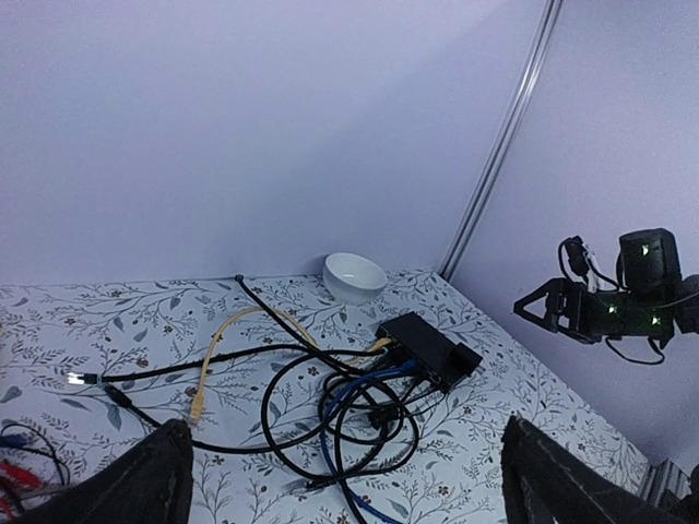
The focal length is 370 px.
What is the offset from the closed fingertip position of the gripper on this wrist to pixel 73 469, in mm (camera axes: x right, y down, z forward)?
(-262, 153, 156)

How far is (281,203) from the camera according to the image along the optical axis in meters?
0.606

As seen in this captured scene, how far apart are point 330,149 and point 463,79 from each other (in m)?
0.326

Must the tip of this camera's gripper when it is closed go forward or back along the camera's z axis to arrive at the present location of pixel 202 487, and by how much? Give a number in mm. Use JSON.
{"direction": "forward", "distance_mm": 203}

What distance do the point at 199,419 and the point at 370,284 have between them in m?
0.410

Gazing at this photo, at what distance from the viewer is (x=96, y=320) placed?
42.7 cm

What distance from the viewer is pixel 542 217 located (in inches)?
30.26

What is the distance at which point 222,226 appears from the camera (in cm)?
56.8

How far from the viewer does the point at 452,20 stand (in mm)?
576

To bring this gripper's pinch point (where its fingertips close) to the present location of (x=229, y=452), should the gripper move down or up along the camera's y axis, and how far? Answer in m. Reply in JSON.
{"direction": "down", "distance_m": 0.148}

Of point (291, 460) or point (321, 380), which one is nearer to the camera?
point (291, 460)

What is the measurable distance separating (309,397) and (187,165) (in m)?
0.359

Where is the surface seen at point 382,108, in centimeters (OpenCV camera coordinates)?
(6.4, -25.7, 61.1)

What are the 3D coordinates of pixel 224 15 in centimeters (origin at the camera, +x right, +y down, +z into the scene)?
(-15.7, -31.1, 39.4)

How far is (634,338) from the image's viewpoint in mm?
593

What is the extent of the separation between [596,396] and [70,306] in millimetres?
996

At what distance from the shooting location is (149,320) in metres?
0.472

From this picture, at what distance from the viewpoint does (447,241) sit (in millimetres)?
933

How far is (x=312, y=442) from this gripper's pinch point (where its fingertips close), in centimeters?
34.4

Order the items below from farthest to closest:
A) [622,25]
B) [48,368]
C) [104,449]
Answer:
[622,25], [48,368], [104,449]

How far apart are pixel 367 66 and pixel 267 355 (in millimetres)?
471

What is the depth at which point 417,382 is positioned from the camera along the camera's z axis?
535mm

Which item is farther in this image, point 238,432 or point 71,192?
point 71,192

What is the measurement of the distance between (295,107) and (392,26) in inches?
8.49

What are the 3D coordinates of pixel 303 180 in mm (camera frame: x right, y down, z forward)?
(-72, -126, 606)

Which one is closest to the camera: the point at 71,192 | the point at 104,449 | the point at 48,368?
the point at 104,449

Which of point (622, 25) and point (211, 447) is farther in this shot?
point (622, 25)
